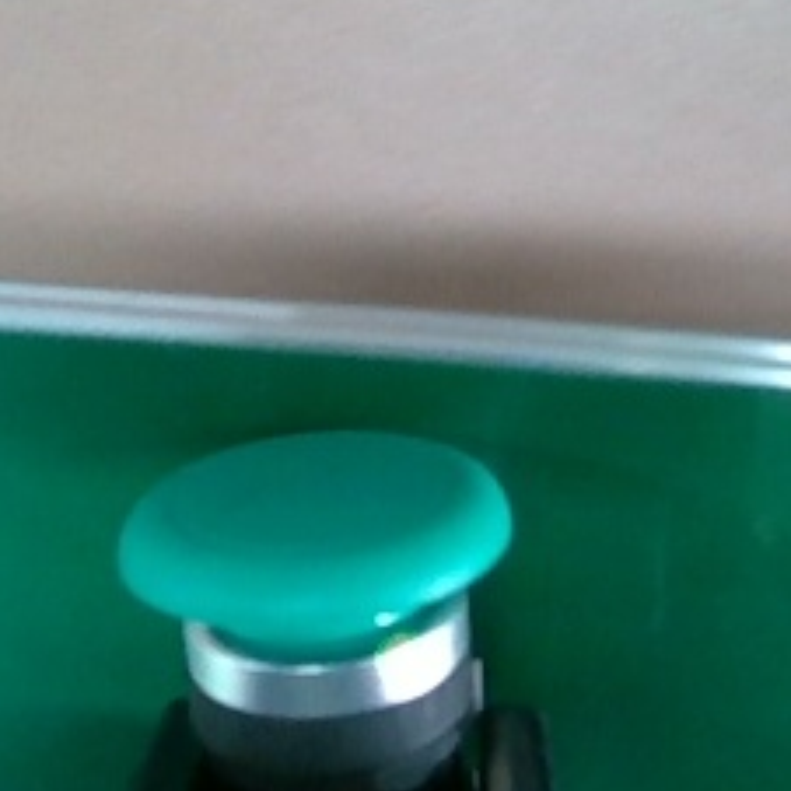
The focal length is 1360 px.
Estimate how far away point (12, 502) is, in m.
0.16
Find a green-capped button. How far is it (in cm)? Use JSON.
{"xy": [295, 544], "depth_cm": 13.3}
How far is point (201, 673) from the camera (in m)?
0.14
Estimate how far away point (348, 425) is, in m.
0.15
